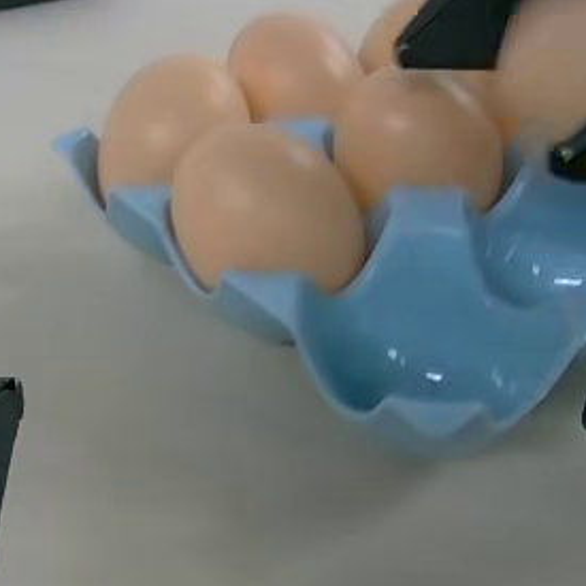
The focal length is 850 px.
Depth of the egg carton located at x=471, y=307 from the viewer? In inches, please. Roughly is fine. Around 6 in.
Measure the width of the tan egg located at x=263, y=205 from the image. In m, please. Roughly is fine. Around 0.04 m.
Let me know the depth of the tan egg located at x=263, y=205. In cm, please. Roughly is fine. Around 15 cm.
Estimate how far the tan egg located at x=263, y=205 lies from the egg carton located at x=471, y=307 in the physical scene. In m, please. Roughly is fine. Around 0.04 m.
